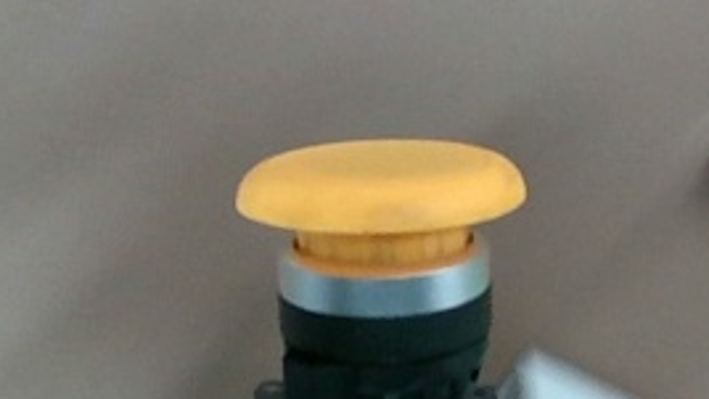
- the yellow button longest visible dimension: 4.0 cm
